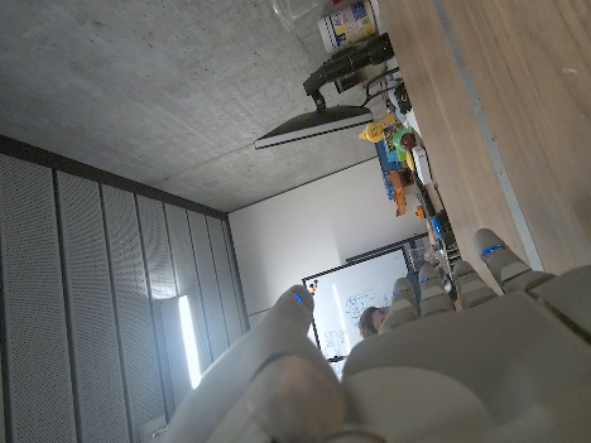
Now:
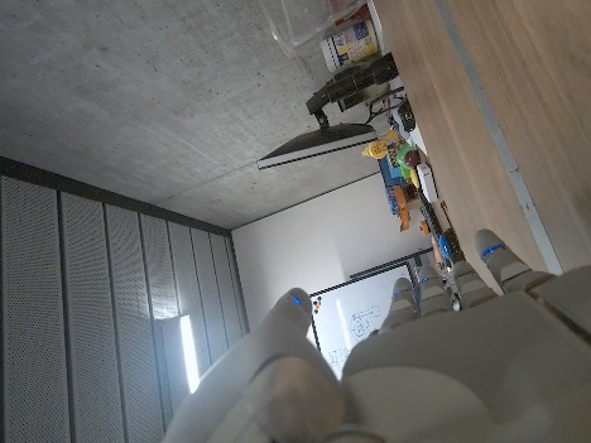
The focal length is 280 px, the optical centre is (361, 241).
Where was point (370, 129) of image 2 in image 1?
[367, 111]
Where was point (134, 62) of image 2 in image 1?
[129, 38]
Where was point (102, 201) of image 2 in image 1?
[99, 181]
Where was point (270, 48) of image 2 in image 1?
[267, 26]
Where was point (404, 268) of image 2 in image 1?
[399, 252]
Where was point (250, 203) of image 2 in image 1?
[247, 186]
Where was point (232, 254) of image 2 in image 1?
[229, 237]
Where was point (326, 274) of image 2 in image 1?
[322, 258]
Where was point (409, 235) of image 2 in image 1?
[405, 220]
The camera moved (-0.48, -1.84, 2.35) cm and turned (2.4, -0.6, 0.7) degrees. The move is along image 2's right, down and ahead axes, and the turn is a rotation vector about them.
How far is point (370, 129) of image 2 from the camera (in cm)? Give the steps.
In image 1: (367, 111)
Lens distortion: small, but non-square pixels can throw off triangulation
Depth by eye ≈ 86.2 cm
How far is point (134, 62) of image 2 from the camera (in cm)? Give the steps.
In image 1: (129, 38)
Lens distortion: small, but non-square pixels can throw off triangulation
Depth by eye ≈ 97.8 cm
